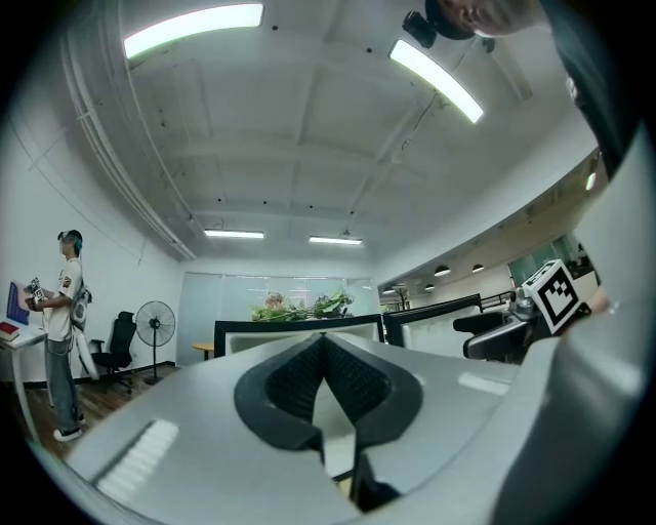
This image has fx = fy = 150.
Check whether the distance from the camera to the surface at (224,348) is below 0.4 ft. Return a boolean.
False
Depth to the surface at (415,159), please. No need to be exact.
~8 ft
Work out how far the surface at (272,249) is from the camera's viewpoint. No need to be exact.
~15 ft
